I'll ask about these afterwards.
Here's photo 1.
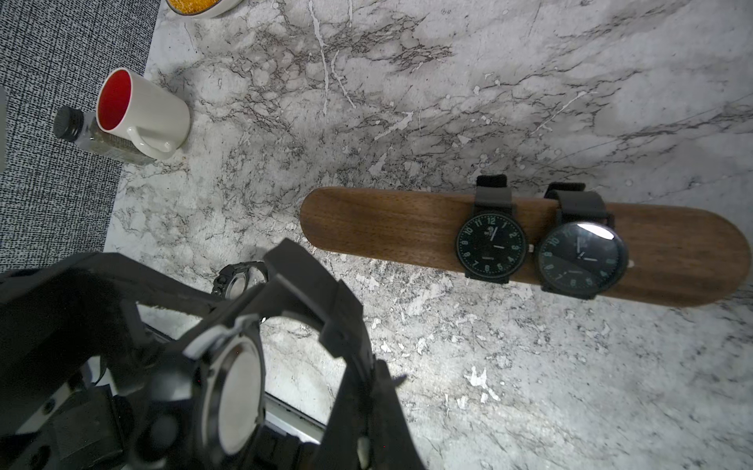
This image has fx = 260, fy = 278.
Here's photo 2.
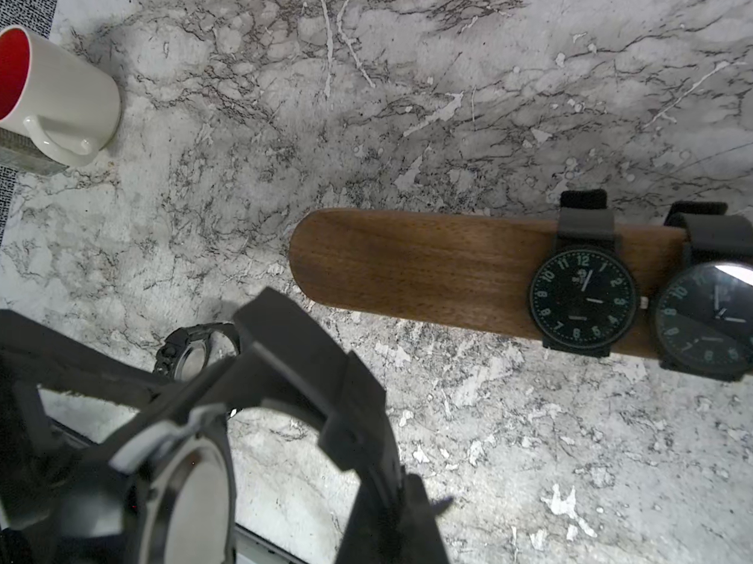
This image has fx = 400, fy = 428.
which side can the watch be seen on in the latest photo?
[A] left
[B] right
B

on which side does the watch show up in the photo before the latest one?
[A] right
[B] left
A

